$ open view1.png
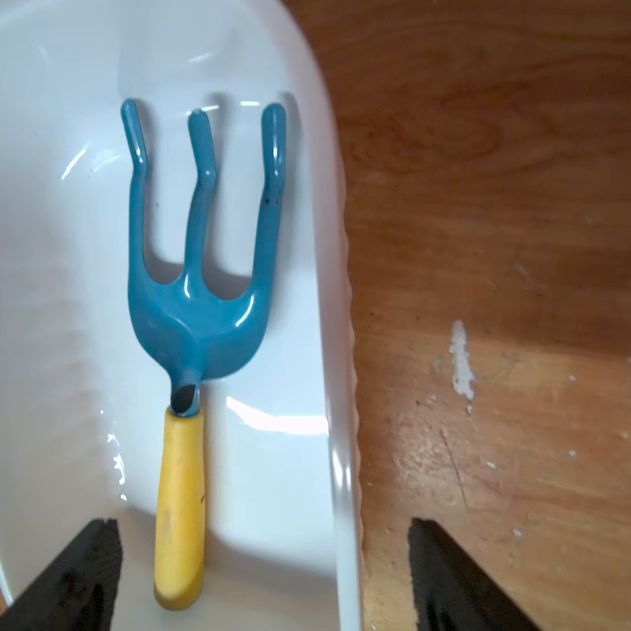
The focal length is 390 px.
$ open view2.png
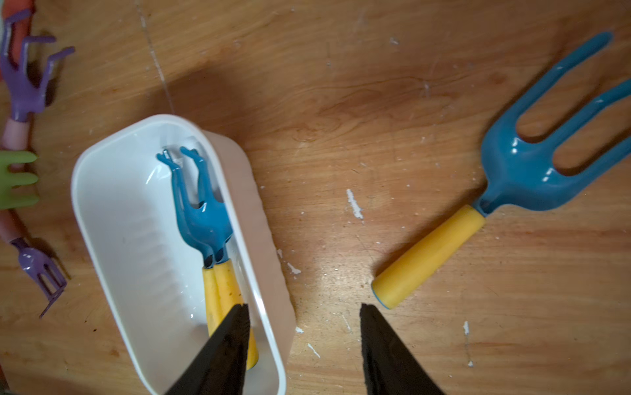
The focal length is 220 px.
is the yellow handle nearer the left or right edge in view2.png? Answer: Right
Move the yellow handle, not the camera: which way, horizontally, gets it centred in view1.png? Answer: Right
